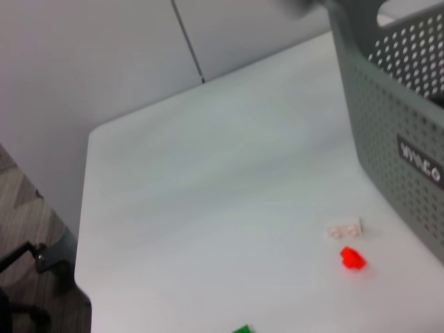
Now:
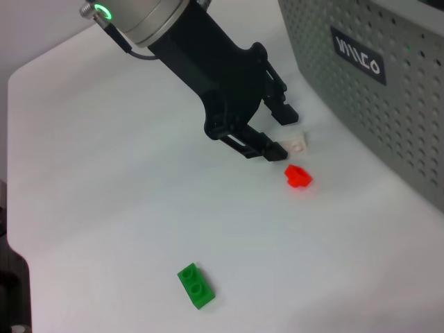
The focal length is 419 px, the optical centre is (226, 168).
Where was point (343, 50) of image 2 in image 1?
[406, 155]
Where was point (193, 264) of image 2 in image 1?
[246, 326]
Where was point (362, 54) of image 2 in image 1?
[425, 161]
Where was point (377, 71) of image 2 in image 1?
[437, 178]
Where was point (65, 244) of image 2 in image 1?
[130, 290]
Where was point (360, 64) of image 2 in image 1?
[421, 169]
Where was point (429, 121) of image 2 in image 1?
out of view
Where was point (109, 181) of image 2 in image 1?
[174, 238]
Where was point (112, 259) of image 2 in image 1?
[172, 310]
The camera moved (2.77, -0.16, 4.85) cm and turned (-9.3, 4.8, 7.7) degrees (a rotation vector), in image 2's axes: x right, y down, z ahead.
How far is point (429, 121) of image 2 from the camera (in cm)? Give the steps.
Match in image 1: out of view, so can't triangulate
Depth by eye: about 23.1 cm
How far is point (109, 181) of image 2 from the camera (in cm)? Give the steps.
Match in image 1: (174, 238)
Lens distortion: small
Corrected for the turn = (174, 238) rotated by (9.3, -4.8, -7.7) degrees = (144, 179)
Shift in x = 144 - 109 = 35 px
Pixels from centre = 144 - 226 = -82 px
Depth = (focal length * move right - pixels from centre * move ahead) / shift = (419 * 2.77 - (-82) * 4.85) / 35 = (1160.63 - (-397.7)) / 35 = 1558.33 / 35 = 44.5 cm
